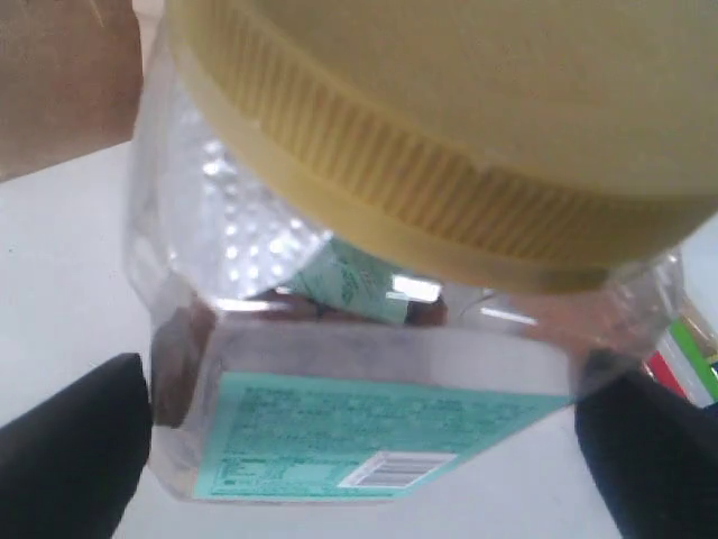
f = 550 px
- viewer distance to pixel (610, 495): 10.7 centimeters
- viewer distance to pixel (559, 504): 20.3 centimeters
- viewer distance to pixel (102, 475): 9.9 centimeters
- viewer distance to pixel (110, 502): 10.2 centimeters
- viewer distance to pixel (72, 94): 20.7 centimeters
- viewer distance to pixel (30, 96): 19.6 centimeters
